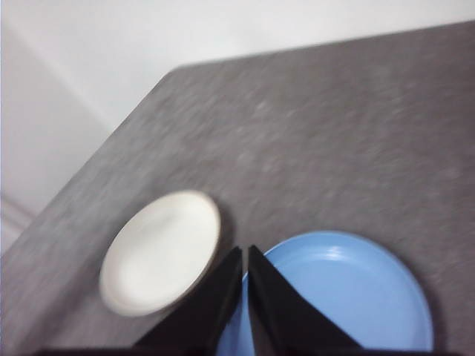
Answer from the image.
how far is the blue plate at 349,297 in front of gripper along the direction its pointing
Answer:
179 mm
By how much, and which way, is the blue plate at 349,297 off to the side of the gripper?
Answer:
111 mm right
In the approach direction, what's the distance between the fingertips and the white plate at 159,253?
Answer:
332 mm
What vertical offset, in the gripper frame, lies between the blue plate at 349,297 and the gripper's approach axis?
Answer:
175 mm down
Camera view: the white plate at 159,253 left or right of the gripper?
Answer:
left
